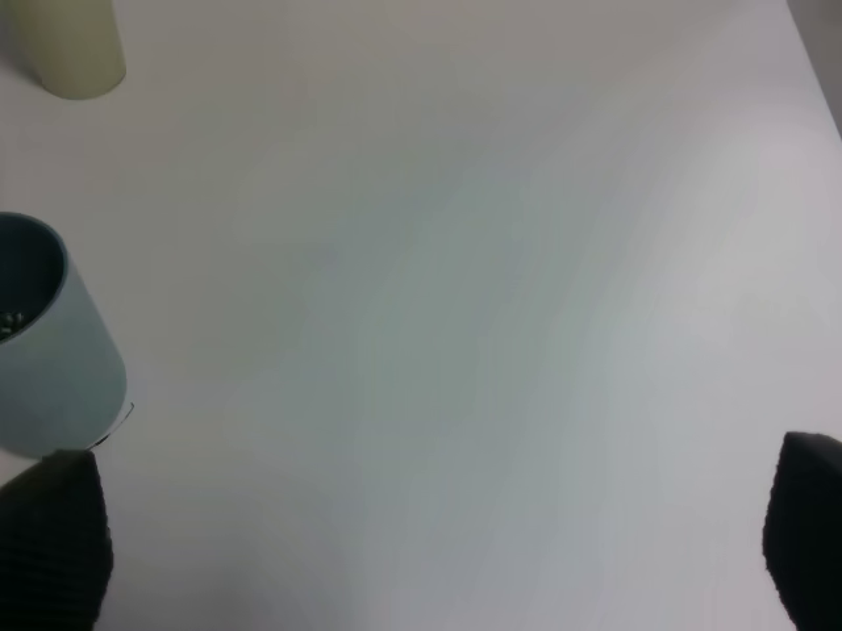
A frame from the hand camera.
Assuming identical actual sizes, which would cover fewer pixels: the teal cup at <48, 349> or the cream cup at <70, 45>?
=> the cream cup
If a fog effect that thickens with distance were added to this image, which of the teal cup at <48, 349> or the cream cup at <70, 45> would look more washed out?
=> the cream cup
